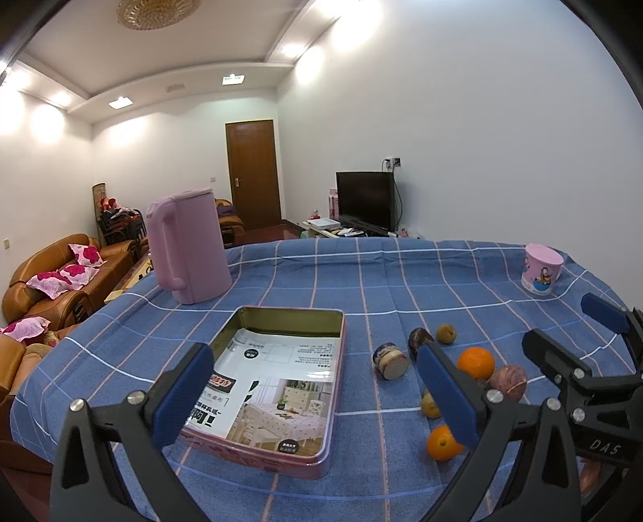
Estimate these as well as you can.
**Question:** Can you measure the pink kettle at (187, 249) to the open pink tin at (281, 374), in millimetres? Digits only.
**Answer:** 291

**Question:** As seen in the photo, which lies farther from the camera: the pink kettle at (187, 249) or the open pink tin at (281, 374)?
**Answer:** pink kettle

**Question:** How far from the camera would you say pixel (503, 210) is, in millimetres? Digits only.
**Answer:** 960

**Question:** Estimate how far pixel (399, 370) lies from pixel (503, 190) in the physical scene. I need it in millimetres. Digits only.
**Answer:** 1225

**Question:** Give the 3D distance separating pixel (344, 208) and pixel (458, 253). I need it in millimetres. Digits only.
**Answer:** 1826

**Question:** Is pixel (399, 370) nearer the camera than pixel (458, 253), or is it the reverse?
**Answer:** pixel (399, 370)

